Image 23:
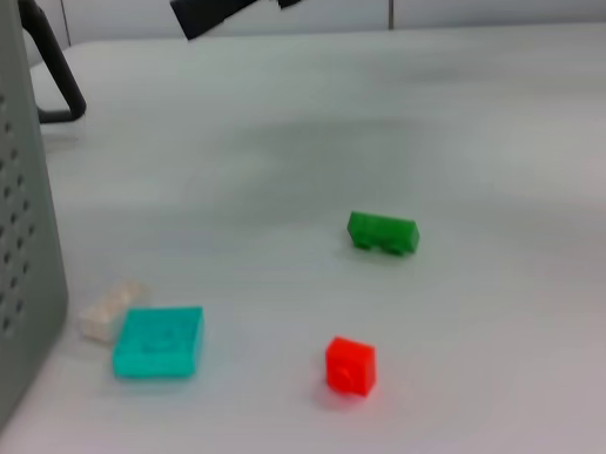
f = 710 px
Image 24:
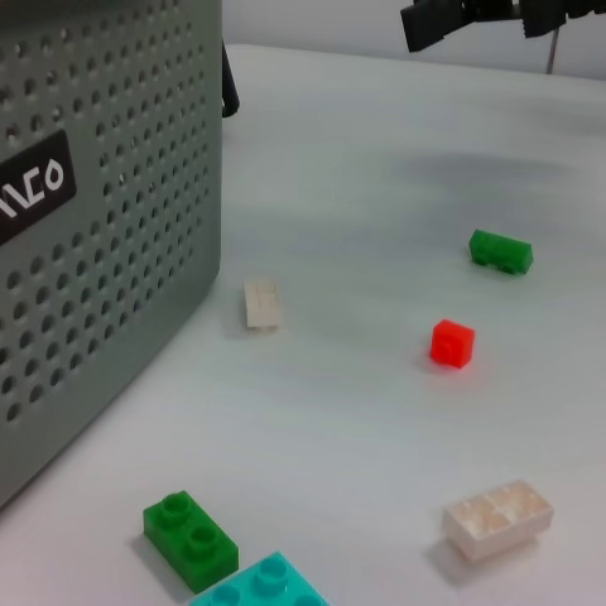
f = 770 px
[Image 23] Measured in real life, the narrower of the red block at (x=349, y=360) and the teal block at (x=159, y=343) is the red block.
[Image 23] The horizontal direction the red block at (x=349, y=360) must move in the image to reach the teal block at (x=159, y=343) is left.
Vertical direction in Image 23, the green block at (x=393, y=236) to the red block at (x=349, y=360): down.
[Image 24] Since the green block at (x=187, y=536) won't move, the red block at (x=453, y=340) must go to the left in the image to meet it.
